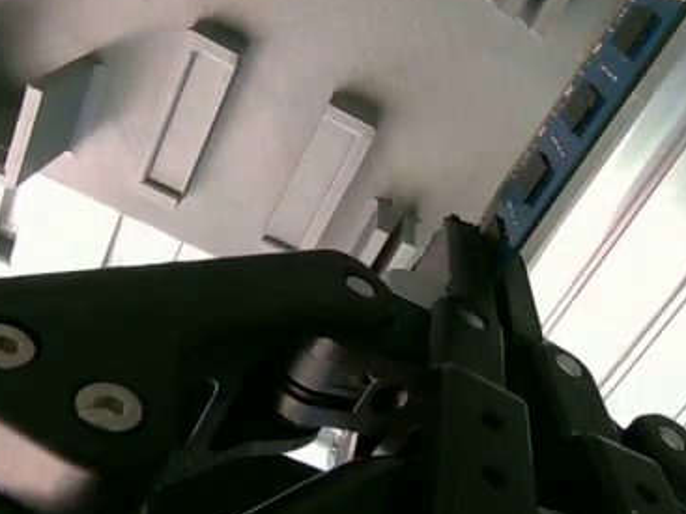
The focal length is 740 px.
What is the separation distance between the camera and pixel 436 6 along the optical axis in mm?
234

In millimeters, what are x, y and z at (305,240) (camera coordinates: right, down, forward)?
(-12, -5, 262)

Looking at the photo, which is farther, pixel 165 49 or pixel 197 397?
pixel 165 49

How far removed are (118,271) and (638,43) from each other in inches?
3.88

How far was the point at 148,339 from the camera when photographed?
88 millimetres

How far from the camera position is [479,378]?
10.1 cm

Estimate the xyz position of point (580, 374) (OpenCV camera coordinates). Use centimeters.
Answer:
(4.2, 2.1, 12.6)

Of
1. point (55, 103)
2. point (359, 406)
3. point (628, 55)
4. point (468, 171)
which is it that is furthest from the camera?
point (468, 171)

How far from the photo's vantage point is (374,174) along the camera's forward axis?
10.19 inches

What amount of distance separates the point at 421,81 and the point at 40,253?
0.16m

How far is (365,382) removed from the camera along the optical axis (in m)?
0.11

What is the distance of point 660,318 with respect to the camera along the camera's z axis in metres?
0.28

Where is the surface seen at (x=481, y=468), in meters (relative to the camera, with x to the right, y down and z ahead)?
(0.016, 0.025, 0.084)

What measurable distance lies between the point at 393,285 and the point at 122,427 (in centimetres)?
6.5

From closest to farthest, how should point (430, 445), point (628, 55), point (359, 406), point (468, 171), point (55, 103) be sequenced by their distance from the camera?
point (430, 445)
point (359, 406)
point (628, 55)
point (55, 103)
point (468, 171)

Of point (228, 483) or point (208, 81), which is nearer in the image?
point (228, 483)

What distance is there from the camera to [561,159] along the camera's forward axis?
14.4 cm

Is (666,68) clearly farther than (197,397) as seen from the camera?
Yes

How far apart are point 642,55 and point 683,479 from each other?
75 mm

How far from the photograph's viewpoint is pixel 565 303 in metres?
0.28

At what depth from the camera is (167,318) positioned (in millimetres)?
93

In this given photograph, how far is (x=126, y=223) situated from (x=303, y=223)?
7.1 centimetres

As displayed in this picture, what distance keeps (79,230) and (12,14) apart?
0.253 feet
